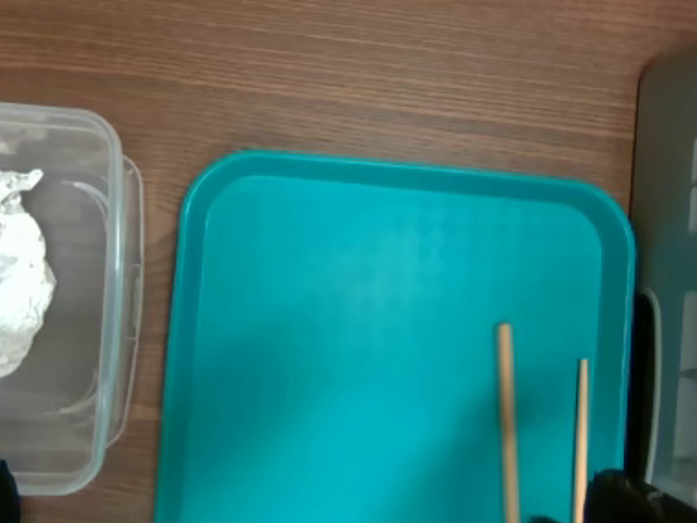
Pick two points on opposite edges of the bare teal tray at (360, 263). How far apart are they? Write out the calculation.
Real size: about 30.5 cm
Opposite edges: (165, 376), (623, 411)
Size in the image = sqrt((623 - 165)^2 + (411 - 376)^2) = 459 px
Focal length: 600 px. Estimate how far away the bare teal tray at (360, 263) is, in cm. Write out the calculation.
Depth = focal length * real size / size in the image = 600 * 30.5 / 459 = 39.9 cm
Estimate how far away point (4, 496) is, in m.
0.093
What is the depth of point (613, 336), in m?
0.404
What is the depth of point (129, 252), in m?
0.382
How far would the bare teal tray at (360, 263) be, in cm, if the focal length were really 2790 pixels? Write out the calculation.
Depth = focal length * real size / size in the image = 2790 * 30.5 / 459 = 185.4 cm
